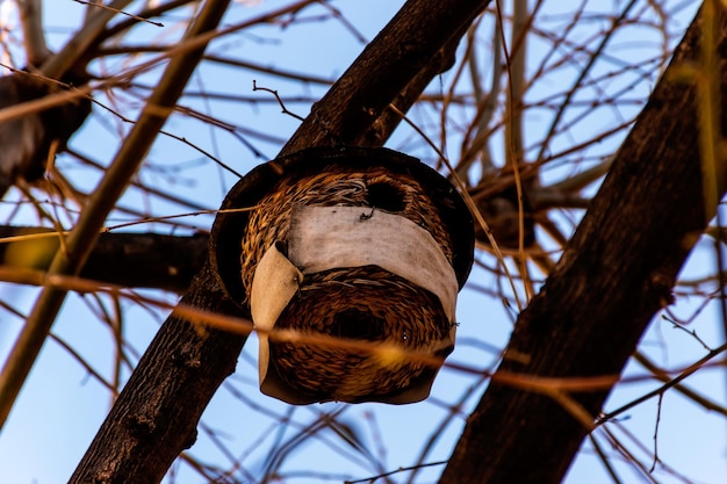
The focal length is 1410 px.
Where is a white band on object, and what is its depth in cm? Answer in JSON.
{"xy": [343, 252], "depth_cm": 105.3}
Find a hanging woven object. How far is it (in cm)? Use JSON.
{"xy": [345, 271], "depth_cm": 104.8}
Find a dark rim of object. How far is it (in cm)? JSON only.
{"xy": [311, 165], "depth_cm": 115.3}
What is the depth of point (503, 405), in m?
0.879
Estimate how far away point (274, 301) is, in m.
1.052
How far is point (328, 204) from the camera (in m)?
1.109
